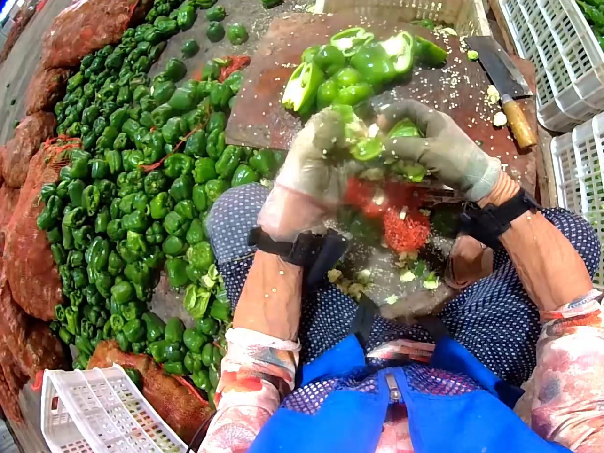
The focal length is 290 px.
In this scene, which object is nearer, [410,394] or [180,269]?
[410,394]

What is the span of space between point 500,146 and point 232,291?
0.450 m

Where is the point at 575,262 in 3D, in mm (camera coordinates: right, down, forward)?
(264, 36, 188)

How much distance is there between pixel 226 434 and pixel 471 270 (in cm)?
55.1

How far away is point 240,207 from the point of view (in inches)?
13.36

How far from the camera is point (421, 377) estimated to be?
23.5 centimetres

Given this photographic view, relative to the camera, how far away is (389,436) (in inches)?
6.95

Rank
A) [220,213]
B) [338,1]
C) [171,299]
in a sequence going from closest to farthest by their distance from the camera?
1. [220,213]
2. [338,1]
3. [171,299]

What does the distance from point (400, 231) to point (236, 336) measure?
0.275m

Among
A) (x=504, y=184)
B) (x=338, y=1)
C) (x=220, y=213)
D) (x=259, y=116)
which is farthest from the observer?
(x=338, y=1)

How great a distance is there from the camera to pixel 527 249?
0.225m

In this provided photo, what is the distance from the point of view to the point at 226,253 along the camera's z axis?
1.128ft

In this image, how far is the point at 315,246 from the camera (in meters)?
0.332

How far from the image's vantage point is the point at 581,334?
160 mm

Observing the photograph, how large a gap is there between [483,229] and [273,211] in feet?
0.748

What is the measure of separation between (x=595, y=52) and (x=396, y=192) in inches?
19.62

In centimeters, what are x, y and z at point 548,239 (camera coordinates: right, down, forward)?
(24.0, 1.2, 21.0)

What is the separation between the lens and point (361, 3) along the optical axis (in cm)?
57.5

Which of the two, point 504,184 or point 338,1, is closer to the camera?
point 504,184

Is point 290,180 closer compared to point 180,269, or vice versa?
point 290,180

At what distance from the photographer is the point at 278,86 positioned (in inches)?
17.89

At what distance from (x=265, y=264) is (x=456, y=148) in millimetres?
228

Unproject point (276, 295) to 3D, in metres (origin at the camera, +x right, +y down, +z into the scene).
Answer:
(-0.030, 0.075, 0.313)
